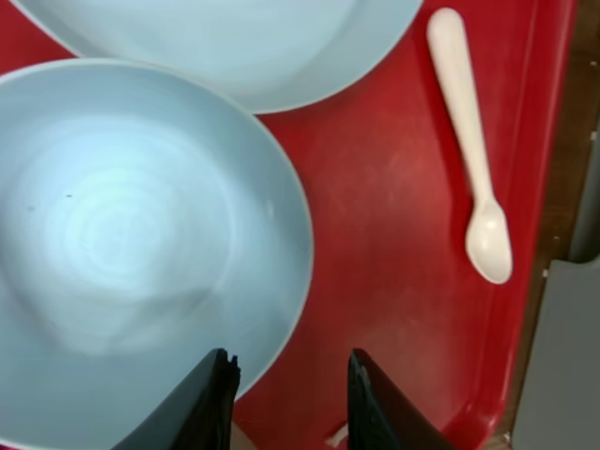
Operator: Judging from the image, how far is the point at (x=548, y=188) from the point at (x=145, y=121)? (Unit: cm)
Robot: 25.7 centimetres
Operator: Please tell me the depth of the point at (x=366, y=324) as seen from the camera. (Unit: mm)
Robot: 226 millimetres
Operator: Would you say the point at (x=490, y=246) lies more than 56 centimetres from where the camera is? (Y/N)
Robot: N
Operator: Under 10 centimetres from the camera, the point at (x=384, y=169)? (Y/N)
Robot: N
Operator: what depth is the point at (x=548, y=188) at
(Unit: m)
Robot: 0.274 metres
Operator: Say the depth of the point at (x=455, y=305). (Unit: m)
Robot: 0.255 metres
